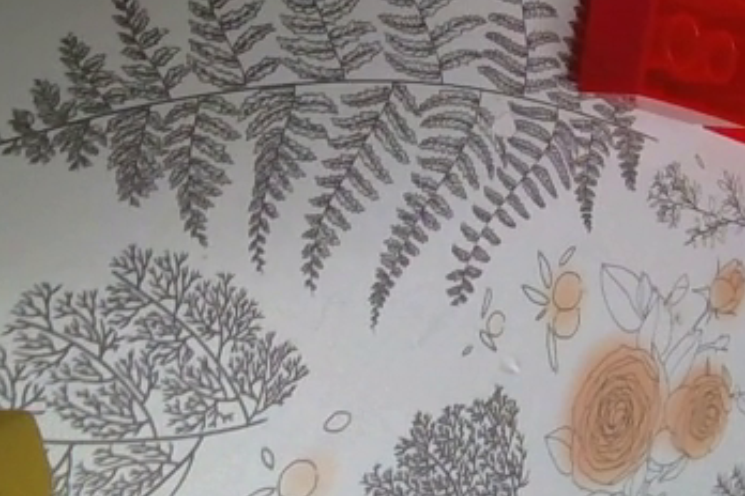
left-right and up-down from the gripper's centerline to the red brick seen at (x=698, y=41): Right by 0.064 metres; up by 0.005 metres
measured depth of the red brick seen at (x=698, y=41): 0.202 metres
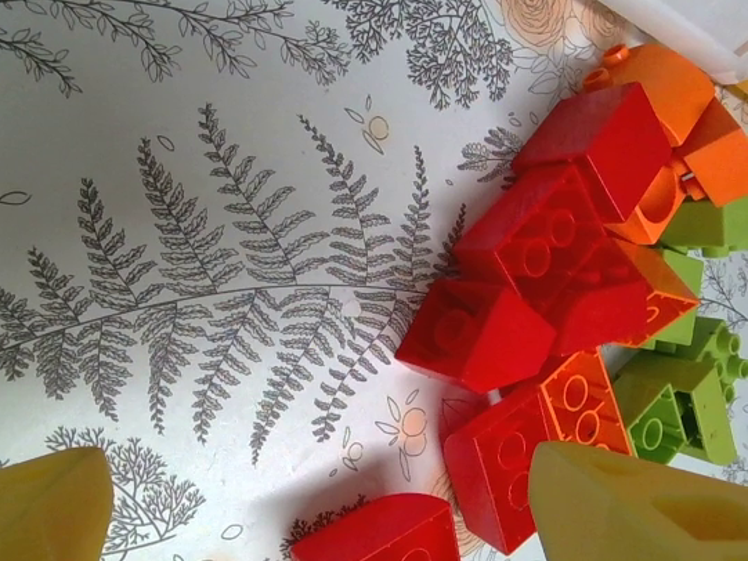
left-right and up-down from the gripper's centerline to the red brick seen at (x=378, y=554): Right by 0.017 metres; down by 0.067 metres
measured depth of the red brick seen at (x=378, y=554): 0.152 metres
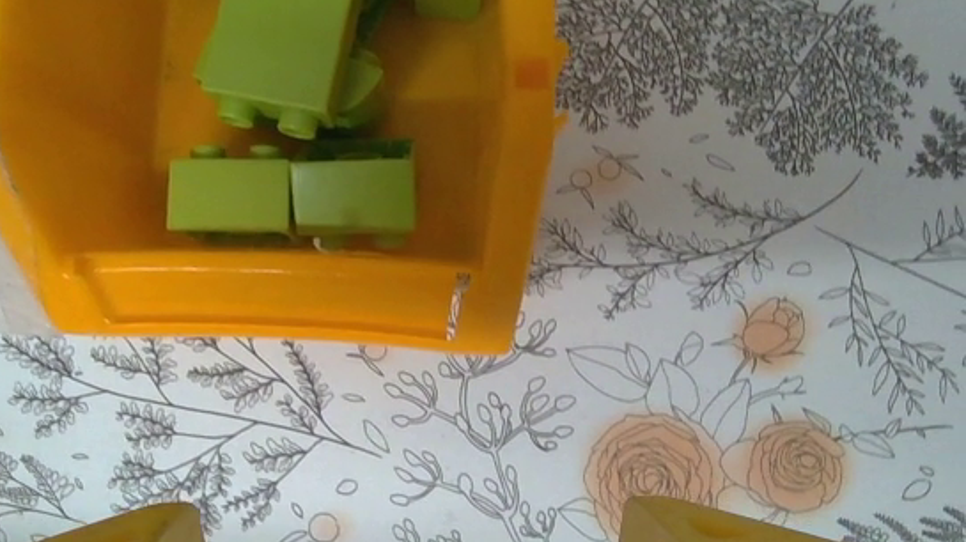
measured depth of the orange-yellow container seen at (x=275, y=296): 0.169 metres
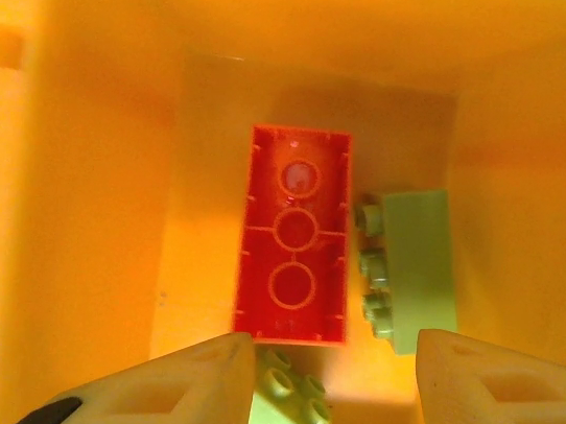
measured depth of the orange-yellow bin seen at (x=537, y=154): 0.098 metres
